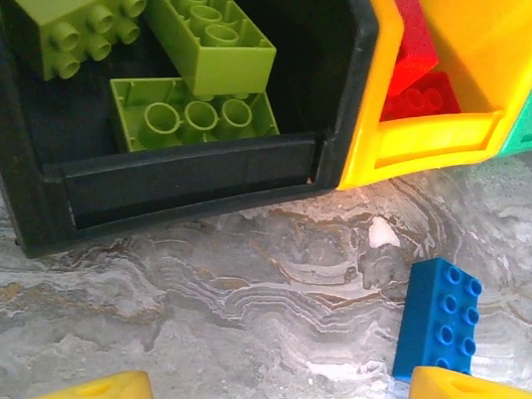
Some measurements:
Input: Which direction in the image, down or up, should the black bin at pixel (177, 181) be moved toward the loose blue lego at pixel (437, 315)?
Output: down
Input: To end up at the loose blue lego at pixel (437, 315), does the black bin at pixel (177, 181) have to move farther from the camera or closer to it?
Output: farther
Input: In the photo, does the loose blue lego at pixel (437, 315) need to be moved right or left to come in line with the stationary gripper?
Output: left
